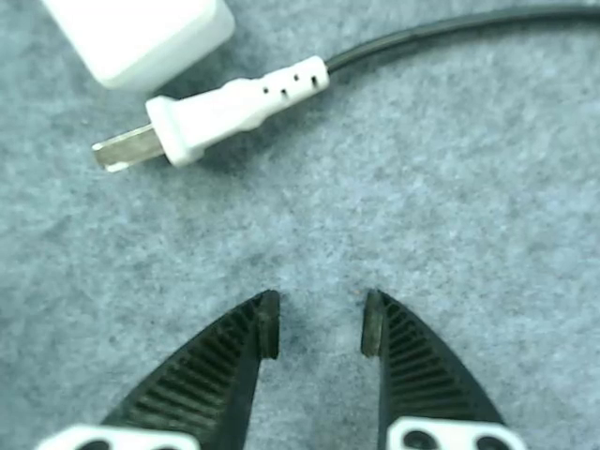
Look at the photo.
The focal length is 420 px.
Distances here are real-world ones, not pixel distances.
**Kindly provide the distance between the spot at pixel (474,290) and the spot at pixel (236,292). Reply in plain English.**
It's about 0.068 m.

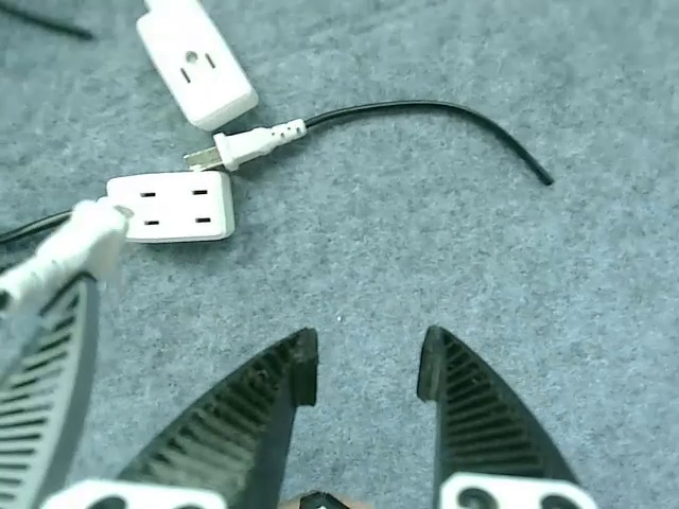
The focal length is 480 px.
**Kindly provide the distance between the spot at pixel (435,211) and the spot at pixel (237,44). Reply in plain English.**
It's about 0.118 m.

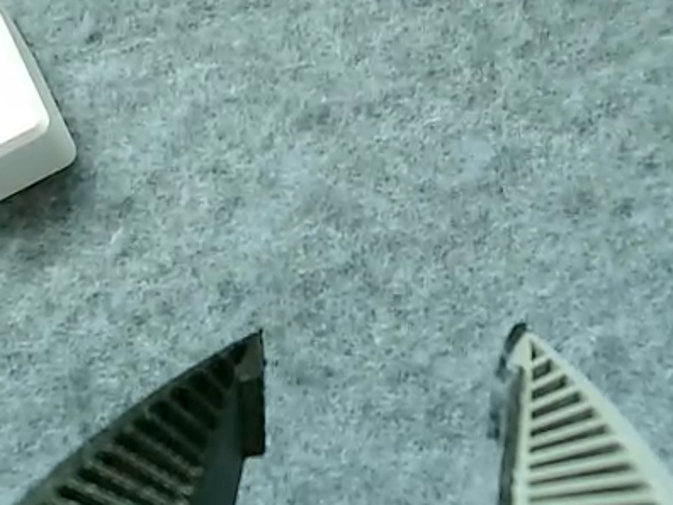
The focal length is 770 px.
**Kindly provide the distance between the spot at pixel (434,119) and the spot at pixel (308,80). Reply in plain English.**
It's about 0.032 m.

